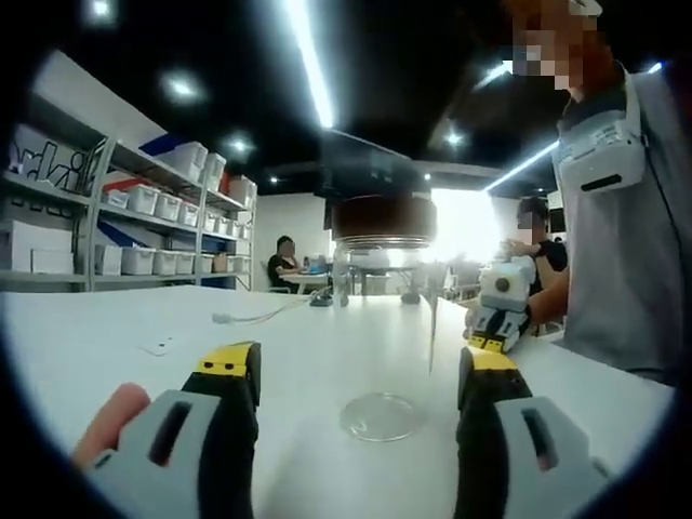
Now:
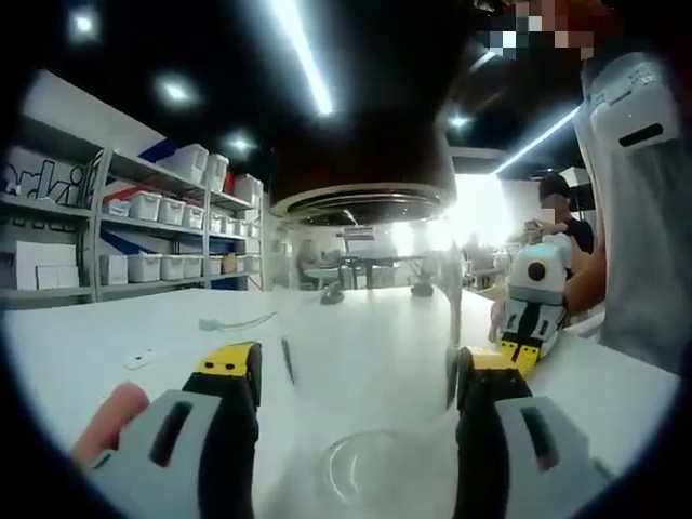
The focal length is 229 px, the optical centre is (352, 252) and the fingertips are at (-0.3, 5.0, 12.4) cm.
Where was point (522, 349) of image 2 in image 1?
[488, 342]
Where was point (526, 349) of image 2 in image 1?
[491, 342]
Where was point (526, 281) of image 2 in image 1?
[494, 292]
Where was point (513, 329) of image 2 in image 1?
[482, 328]
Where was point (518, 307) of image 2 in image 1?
[487, 312]
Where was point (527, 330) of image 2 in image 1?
[493, 329]
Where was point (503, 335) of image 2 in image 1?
[473, 332]
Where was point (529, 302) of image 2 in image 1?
[497, 309]
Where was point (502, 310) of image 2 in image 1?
[474, 314]
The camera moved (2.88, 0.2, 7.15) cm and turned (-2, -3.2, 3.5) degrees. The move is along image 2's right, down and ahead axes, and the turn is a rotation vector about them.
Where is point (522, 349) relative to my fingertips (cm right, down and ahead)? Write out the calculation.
In image 1: (488, 342)
Lens distortion: too large to triangulate
Depth by eye ≈ 16.6 cm
Right of the camera ≈ 17.0 cm
Down from the camera ≈ 9.7 cm
From the fingertips = (right, down, depth) − fingertips = (17.0, 9.7, 16.6) − (-0.3, 5.0, 12.4) = (17.3, 4.7, 4.2) cm
Between the fingers? no
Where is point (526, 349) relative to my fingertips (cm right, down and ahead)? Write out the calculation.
In image 1: (491, 342)
Lens distortion: too large to triangulate
Depth by eye ≈ 16.5 cm
Right of the camera ≈ 17.5 cm
Down from the camera ≈ 9.8 cm
From the fingertips = (right, down, depth) − fingertips = (17.5, 9.8, 16.5) − (-0.3, 5.0, 12.4) = (17.8, 4.8, 4.1) cm
Between the fingers? no
